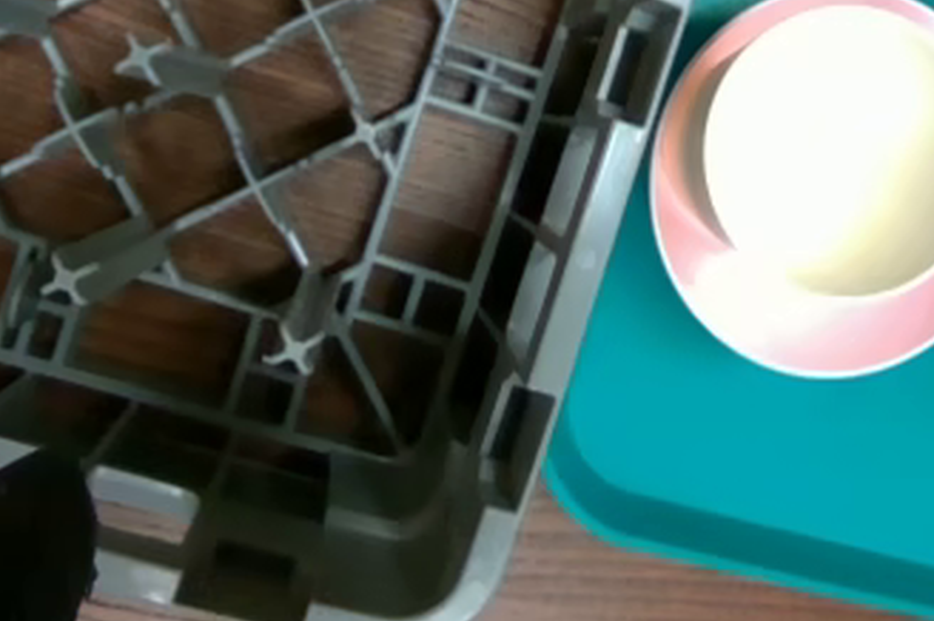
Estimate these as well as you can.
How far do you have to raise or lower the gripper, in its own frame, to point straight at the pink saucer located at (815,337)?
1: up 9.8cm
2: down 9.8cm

2

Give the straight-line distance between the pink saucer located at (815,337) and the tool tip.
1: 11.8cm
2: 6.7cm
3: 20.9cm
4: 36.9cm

3

